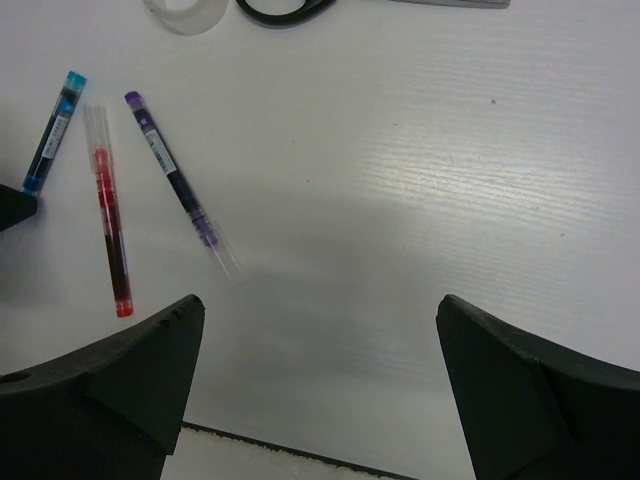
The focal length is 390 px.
Would nudging the tape roll rightward in the camera's view give it more room from the blue pen located at (74, 84)?
Options: yes | no
-> yes
On which side should I place a label so it sits over the tape roll, right or left?
Options: left | right
-> left
